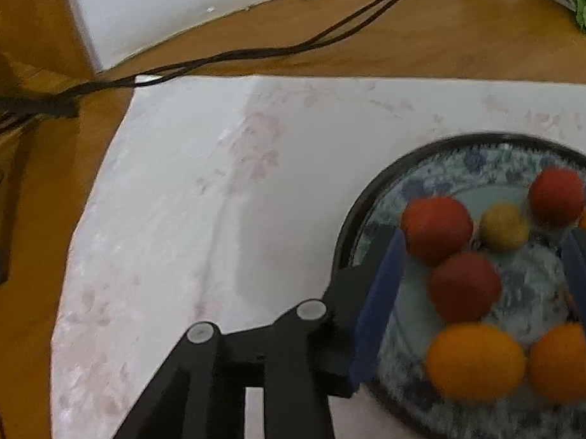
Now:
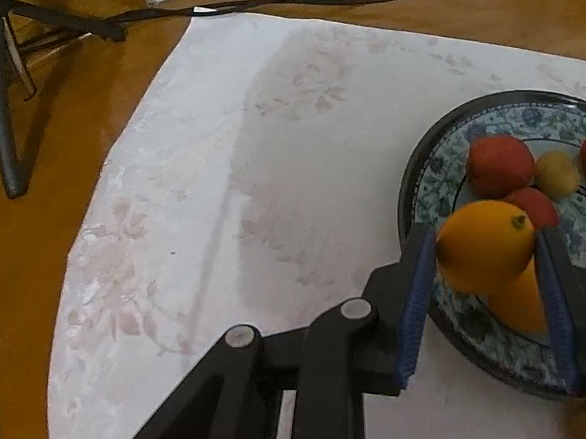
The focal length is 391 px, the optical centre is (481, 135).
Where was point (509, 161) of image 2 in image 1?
[443, 226]
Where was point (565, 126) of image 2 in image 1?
[512, 167]
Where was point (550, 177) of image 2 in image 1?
[496, 230]
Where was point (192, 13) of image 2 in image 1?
[135, 82]
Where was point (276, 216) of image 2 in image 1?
[223, 297]
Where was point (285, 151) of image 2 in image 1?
[226, 228]
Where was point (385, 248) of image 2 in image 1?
hidden
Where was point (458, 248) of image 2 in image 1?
moved
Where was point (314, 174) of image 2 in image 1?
[255, 250]
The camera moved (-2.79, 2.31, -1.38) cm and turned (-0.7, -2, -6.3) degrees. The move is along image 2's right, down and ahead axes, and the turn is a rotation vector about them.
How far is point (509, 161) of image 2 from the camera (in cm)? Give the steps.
Match in image 1: (443, 226)
Lens distortion: small
Corrected for the turn = (443, 226) rotated by (0.7, 2, 6.3) degrees = (447, 217)
Parallax in x = 447 - 509 = -62 px
Pixels from centre = 447 - 481 = -34 px
Depth = (focal length · move right - pixels from centre · move ahead) / parallax = (391 · (-2.79) - (-34) · (-1.38)) / (-62) = (-1090.89 - 46.92) / (-62) = -1137.81 / (-62) = 18.4 cm
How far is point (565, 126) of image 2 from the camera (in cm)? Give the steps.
Match in image 1: (512, 167)
Lens distortion: small
Corrected for the turn = (512, 167) rotated by (0.7, 2, 6.3) degrees = (522, 166)
Parallax in x = 522 - 565 = -43 px
Pixels from centre = 522 - 481 = 41 px
Depth = (focal length · move right - pixels from centre · move ahead) / parallax = (391 · (-2.79) - 41 · (-1.38)) / (-43) = (-1090.89 - (-56.58)) / (-43) = -1034.31 / (-43) = 24.1 cm
